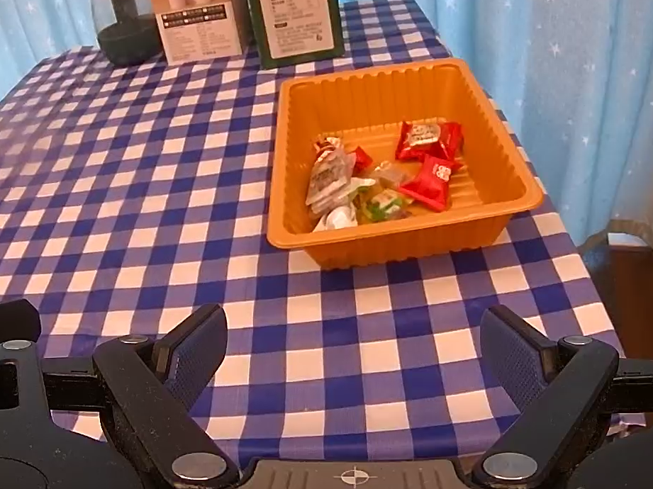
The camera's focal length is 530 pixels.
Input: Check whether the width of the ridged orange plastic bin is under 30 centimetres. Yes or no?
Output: Yes.
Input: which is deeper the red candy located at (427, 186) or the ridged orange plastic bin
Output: The ridged orange plastic bin.
